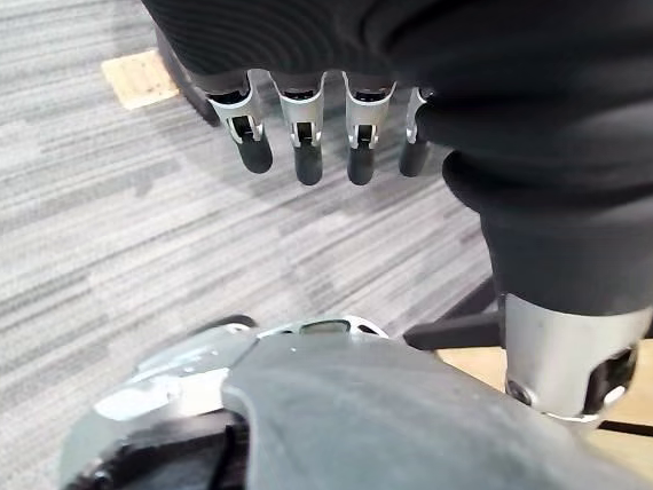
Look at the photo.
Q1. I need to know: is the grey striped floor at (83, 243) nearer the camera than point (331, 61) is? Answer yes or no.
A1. no

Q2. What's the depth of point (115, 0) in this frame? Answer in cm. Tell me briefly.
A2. The camera sees point (115, 0) at a depth of 76.1 centimetres.

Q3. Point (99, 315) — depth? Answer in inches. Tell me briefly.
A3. The z-distance from the camera to point (99, 315) is 22.7 inches.

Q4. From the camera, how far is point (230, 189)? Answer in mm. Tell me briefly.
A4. Point (230, 189) lies at roughly 710 millimetres from the camera.

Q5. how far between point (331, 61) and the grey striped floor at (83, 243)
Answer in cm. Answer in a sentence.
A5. The actual distance between point (331, 61) and the grey striped floor at (83, 243) is close to 66.6 centimetres.

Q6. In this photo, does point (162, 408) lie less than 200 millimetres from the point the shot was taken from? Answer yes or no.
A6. yes

